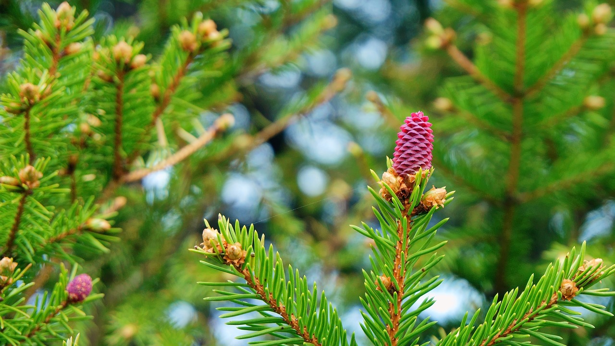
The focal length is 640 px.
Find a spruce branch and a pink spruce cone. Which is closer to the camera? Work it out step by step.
Spruce branch: pixel (184, 151), depth ≈ 45.3 cm
Pink spruce cone: pixel (414, 145), depth ≈ 28.6 cm
Compare the depths: 28.6 < 45.3
Closer to the camera: pink spruce cone
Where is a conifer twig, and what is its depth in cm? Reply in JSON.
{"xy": [162, 105], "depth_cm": 41.8}
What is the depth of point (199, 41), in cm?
39.0
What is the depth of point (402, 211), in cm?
28.7
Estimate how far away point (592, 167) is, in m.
0.517
